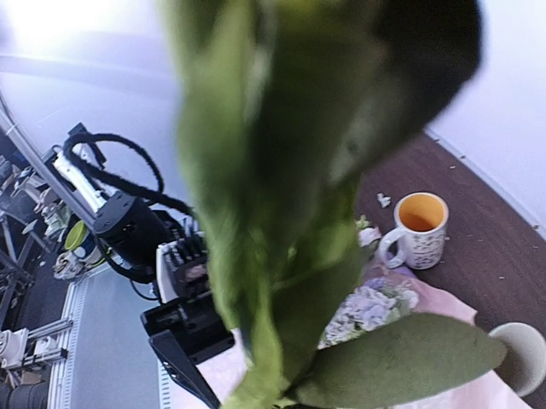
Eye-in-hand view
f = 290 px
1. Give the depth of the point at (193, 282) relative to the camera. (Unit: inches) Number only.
7.4
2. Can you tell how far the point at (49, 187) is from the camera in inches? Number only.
37.1
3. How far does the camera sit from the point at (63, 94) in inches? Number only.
21.0
